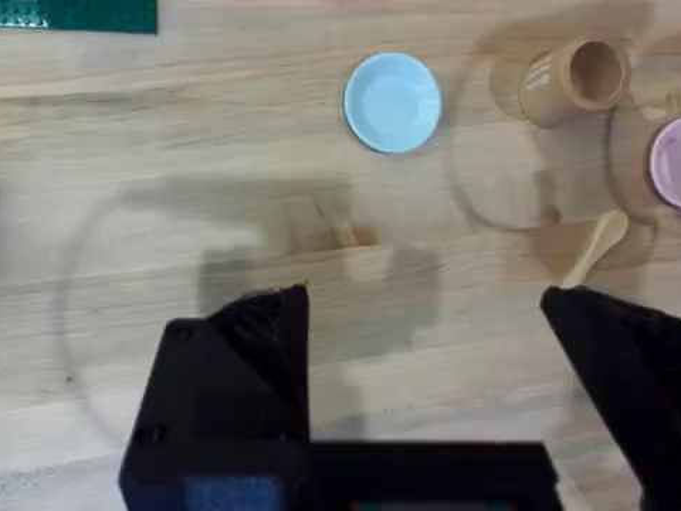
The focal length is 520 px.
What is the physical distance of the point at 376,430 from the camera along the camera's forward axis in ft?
1.417

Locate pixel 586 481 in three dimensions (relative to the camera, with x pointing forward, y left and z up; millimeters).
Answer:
(472, -218, -201)

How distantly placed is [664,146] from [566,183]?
0.094 meters

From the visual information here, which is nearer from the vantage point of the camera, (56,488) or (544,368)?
(56,488)

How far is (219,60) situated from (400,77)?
0.145 metres

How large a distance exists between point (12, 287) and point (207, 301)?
0.144 metres

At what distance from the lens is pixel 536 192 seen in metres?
0.456

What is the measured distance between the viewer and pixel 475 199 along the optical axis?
0.445 m

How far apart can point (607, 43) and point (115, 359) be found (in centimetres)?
44.3

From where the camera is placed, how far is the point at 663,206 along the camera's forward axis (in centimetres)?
48.1

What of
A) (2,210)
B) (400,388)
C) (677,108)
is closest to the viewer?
(2,210)

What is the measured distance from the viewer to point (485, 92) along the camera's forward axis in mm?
444

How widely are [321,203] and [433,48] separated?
159mm

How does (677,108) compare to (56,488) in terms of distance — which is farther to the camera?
(677,108)

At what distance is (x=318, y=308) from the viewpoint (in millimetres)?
419

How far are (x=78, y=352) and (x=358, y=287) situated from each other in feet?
0.733

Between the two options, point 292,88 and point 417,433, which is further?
point 417,433

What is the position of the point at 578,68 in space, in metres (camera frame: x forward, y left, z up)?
(0.426, -0.189, 0.149)

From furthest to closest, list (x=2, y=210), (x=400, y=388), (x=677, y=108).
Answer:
(x=677, y=108)
(x=400, y=388)
(x=2, y=210)

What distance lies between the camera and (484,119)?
44.4 cm

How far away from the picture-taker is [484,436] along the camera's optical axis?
452 mm

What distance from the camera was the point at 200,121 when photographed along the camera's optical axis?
397mm

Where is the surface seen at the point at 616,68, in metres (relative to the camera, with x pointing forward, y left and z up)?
(0.408, -0.209, 0.142)
